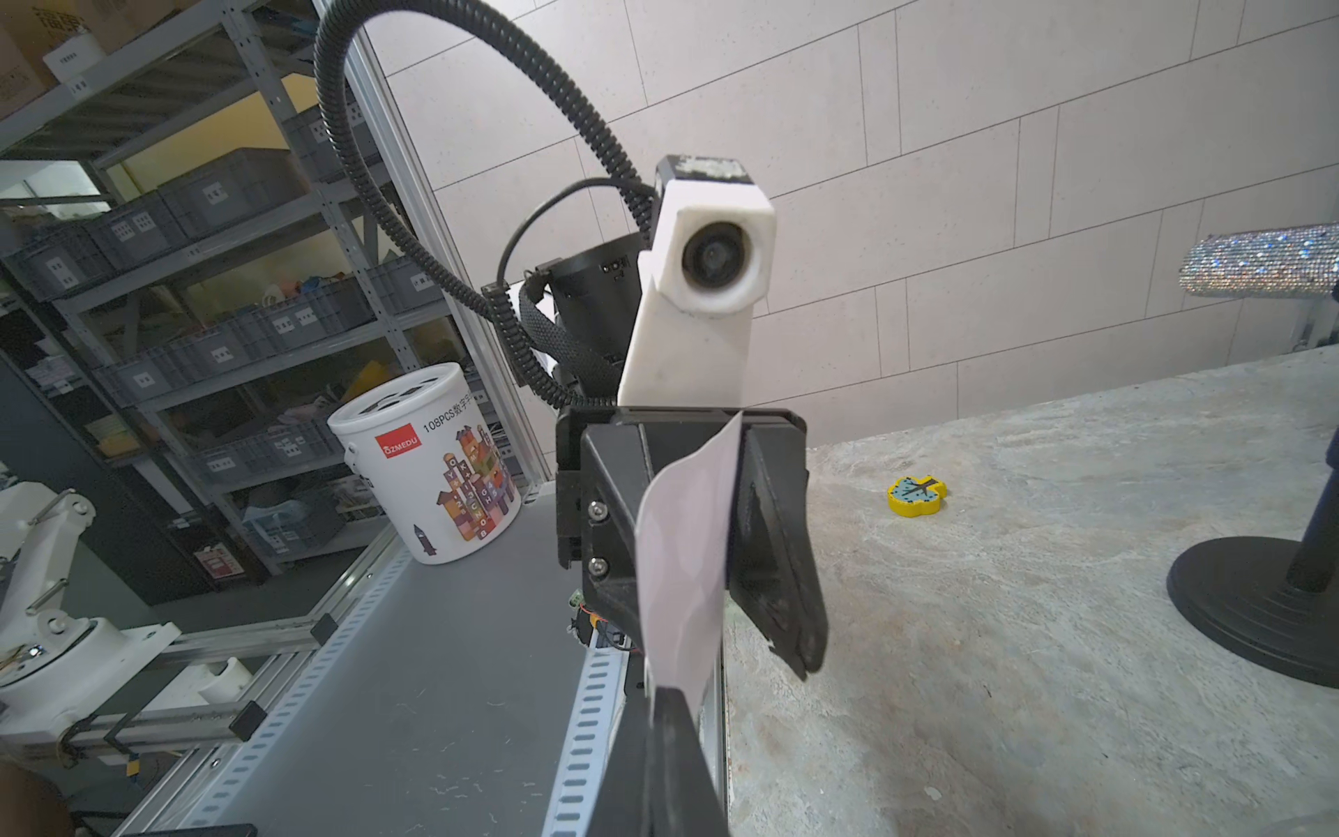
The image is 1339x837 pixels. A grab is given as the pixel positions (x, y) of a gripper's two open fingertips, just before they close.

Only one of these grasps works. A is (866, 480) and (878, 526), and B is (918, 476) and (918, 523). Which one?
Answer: B

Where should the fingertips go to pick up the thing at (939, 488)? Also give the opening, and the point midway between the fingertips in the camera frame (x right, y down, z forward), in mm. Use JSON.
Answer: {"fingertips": [[882, 500], [954, 499]], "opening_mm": 68, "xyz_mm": [287, 55, 501]}

